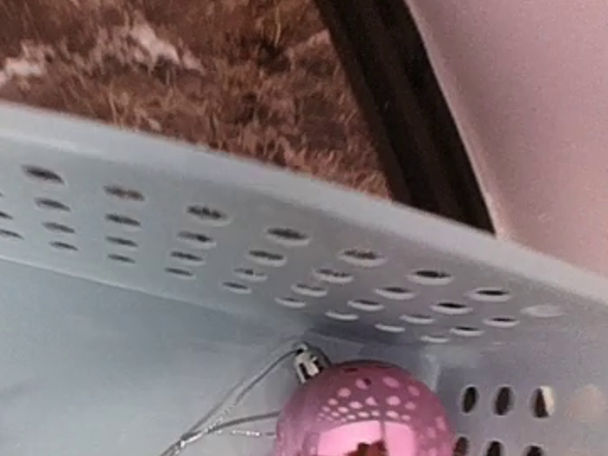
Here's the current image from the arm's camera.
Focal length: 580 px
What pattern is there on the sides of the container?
The sides have rows of small oval holes.
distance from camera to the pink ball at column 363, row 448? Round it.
13 cm
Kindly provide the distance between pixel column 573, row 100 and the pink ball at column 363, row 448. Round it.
16 cm
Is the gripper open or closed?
No gripper fingers can be clearly made out in the photo, so it isn't possible to tell.
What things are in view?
A shiny pink bauble with a silvery string, a pale perforated basket, a brown mottled surface, a dark curved edge and a pale pink surface.
